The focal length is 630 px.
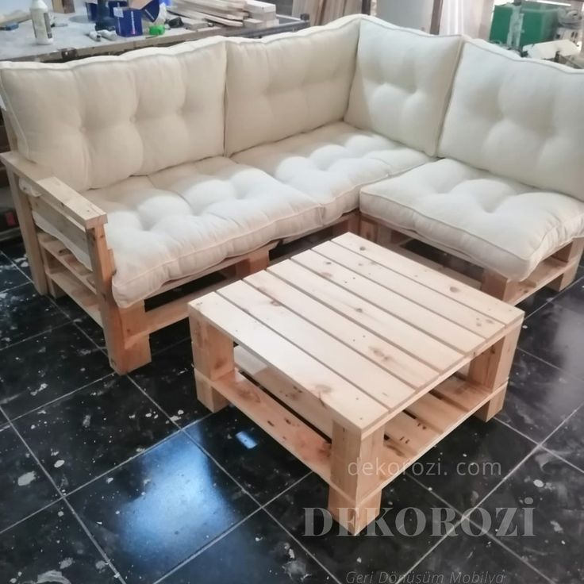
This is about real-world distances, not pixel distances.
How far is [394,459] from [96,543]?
737 millimetres

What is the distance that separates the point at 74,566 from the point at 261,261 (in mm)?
1082

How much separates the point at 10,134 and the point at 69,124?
228 mm

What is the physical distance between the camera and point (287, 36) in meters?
2.50

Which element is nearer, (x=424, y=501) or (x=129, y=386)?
(x=424, y=501)

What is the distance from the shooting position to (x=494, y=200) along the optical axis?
2.17 metres

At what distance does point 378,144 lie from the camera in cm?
261

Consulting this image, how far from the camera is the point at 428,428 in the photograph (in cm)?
160

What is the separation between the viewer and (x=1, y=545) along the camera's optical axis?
1.48 m

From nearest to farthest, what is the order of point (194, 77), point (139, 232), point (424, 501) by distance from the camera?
1. point (424, 501)
2. point (139, 232)
3. point (194, 77)

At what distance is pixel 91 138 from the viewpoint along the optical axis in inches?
82.2

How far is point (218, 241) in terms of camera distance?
1939 mm

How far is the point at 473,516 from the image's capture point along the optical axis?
1.55 meters

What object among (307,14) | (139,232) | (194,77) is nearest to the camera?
(139,232)

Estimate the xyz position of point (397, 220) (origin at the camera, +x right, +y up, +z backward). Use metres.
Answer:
(0.37, 0.25, -2.19)

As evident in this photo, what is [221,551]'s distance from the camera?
1465mm

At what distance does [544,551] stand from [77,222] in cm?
148

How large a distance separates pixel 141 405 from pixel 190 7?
2.08 metres

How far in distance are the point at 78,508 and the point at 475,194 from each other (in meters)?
1.60

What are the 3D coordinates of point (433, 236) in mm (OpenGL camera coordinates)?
(471, 184, -2086)

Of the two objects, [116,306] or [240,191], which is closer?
[116,306]

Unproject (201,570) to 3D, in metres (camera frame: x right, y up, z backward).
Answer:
(-0.20, -0.63, -1.42)

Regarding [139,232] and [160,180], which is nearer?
[139,232]
